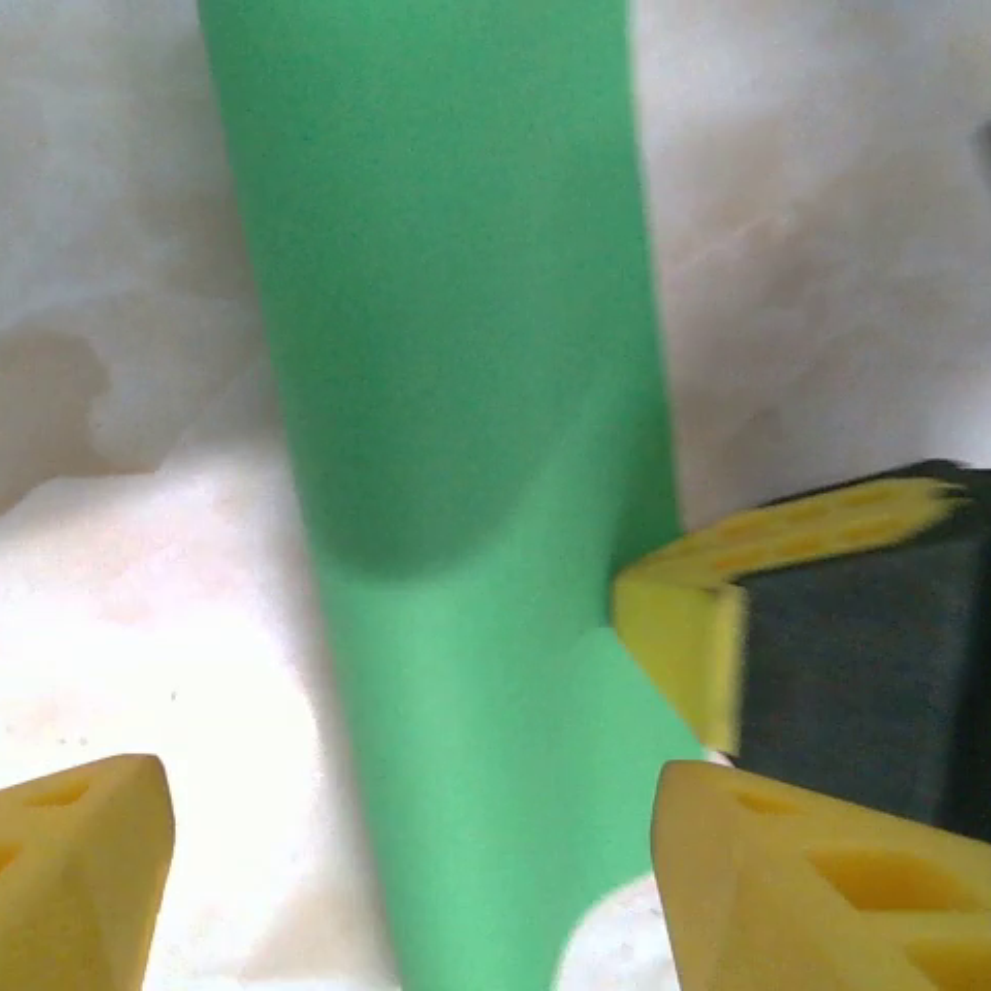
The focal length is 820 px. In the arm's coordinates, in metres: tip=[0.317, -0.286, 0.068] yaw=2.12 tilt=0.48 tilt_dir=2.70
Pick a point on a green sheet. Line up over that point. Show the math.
Green sheet: at (434, 164)
Spot straight below the gripper: (278, 627)
Error right in the picture ≈ 0.027 m
Error up in the picture ≈ 0.081 m
Picture right, in the arm's axes = (cos(yaw), sin(yaw)) = (cos(2.12), sin(2.12)) = (-0.522, 0.853)
Picture up, in the arm's axes = (-sin(yaw), cos(yaw)) = (-0.853, -0.522)
Move = error right × picture right + error up × picture up = 0.027 × (-0.522, 0.853) + 0.081 × (-0.853, -0.522) = (-0.083, -0.019) m
New position = tip + move = (0.317, -0.286) + (-0.083, -0.019) = (0.234, -0.305) m
Distance to move = √((-0.083)² + (-0.019)²) = 0.085 m
Lined up already (within 0.02 m)? 0.085 ≥ 0.02, so no
